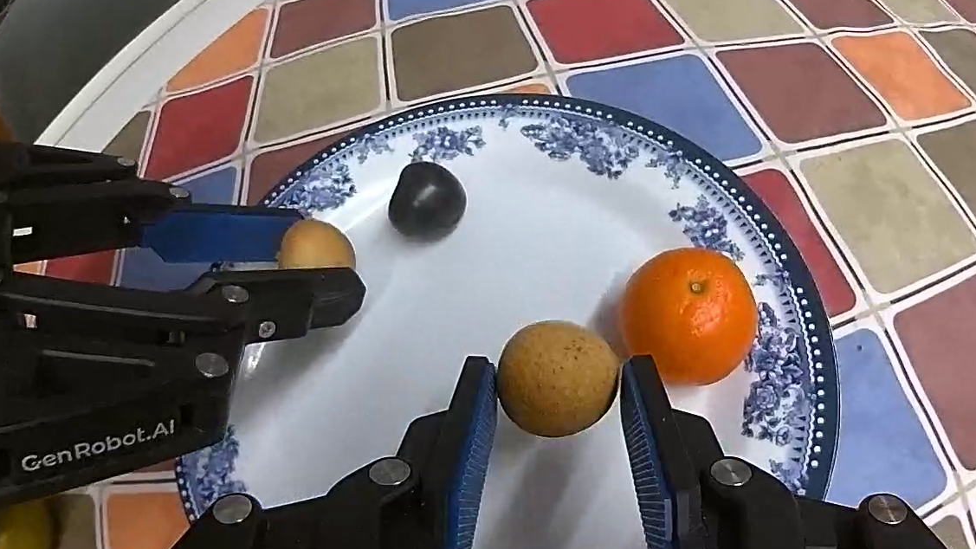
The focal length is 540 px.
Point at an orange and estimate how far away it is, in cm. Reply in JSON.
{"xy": [690, 315], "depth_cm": 13.5}
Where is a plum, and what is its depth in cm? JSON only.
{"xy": [425, 200], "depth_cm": 17.5}
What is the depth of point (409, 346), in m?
0.16
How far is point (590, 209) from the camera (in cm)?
18.9
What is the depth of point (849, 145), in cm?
21.0
